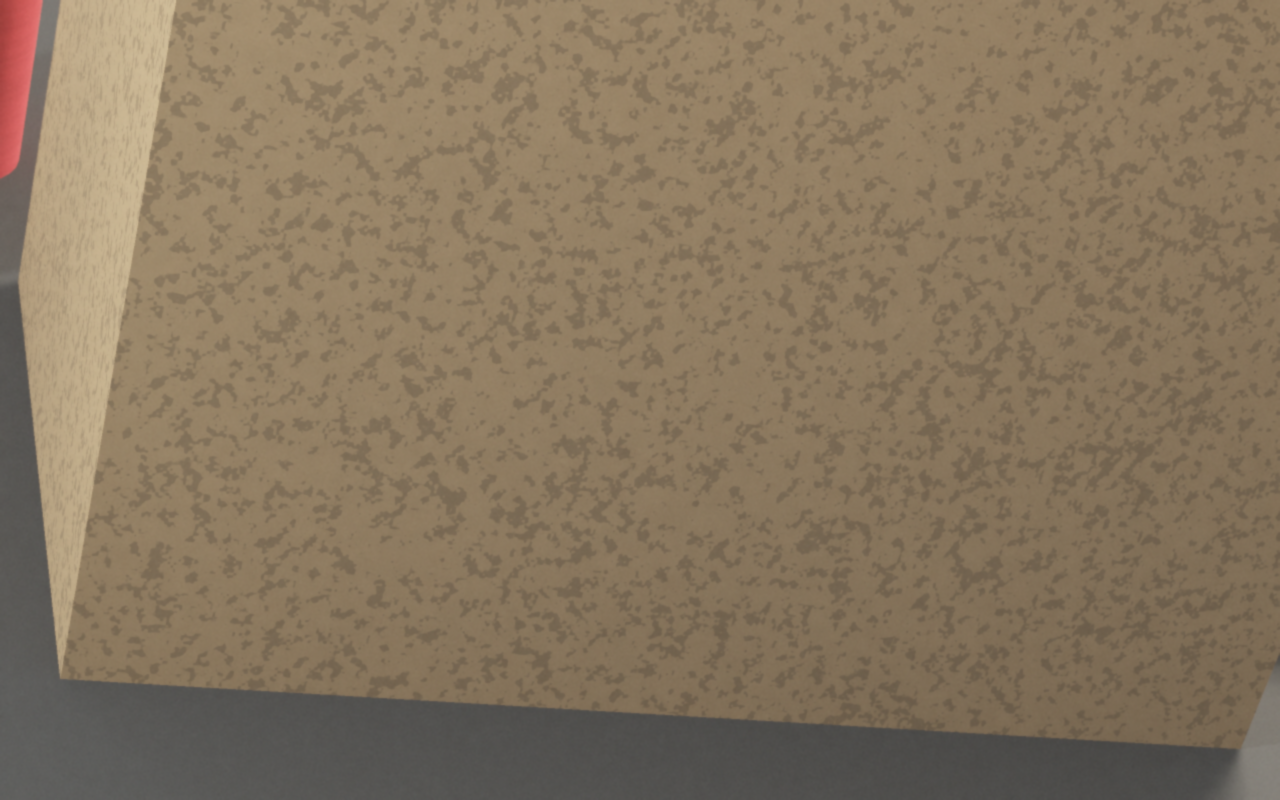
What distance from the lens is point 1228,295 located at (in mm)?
613

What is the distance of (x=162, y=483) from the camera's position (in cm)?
56.7

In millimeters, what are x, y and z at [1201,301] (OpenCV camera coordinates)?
(129, -23, 611)

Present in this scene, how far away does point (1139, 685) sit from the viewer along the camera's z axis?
66.3 centimetres

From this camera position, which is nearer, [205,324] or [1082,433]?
[205,324]

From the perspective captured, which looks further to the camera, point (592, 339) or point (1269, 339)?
point (1269, 339)

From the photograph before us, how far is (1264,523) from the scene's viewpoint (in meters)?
0.648

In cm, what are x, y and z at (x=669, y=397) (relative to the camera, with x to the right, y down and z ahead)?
(0.7, -0.1, 58.8)

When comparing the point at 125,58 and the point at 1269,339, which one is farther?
the point at 1269,339

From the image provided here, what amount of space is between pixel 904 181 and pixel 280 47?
14.0cm

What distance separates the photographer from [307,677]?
1.970 feet

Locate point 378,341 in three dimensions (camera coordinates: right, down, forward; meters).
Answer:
(-0.056, -0.012, 0.564)

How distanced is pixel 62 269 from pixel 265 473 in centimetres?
11.3

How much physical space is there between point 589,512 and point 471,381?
0.149ft

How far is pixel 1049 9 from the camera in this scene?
1.854 feet

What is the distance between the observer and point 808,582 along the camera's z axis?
0.622 metres

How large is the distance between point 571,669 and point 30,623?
0.124 m

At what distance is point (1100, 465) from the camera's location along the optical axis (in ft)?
2.057

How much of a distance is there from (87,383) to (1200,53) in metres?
0.256

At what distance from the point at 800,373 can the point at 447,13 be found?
0.120 metres

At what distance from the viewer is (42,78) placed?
2.930ft
